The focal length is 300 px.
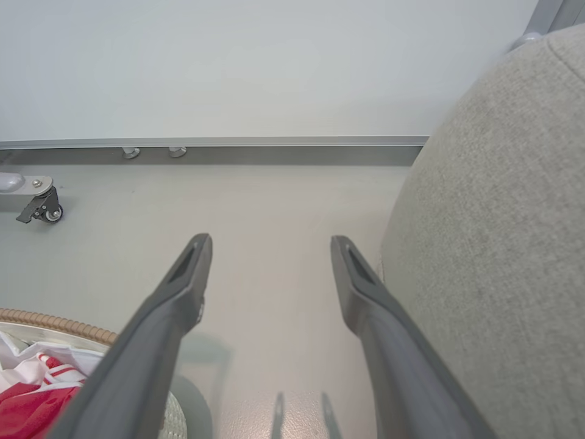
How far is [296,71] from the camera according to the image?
437mm

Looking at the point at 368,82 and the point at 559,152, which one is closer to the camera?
the point at 559,152

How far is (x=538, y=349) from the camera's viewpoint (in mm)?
114

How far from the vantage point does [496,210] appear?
0.487 feet

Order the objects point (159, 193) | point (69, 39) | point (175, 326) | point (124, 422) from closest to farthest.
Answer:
point (124, 422) → point (175, 326) → point (69, 39) → point (159, 193)

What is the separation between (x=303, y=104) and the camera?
1.569ft

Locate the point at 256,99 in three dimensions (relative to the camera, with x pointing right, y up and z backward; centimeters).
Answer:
(-5.7, 19.1, -47.2)

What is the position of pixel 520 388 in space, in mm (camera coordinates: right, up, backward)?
(85, -63, -118)

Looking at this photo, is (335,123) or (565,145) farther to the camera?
(335,123)

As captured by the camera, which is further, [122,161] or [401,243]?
[122,161]

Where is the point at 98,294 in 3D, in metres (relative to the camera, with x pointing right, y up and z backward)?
(-0.291, -0.113, -0.418)

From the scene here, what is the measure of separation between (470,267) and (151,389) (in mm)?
152

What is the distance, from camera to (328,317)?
15.73 inches

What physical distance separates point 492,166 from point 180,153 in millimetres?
580

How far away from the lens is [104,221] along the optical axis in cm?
50.7

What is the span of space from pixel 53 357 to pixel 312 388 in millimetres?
277

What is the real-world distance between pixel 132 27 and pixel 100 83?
0.117 meters

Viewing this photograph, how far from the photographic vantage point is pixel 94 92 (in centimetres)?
46.1

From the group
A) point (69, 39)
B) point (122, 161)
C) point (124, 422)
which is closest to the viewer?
point (124, 422)

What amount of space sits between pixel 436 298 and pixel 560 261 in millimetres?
79

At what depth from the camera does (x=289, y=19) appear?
1.265ft

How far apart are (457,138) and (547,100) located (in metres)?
0.052

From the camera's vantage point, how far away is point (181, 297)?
79mm
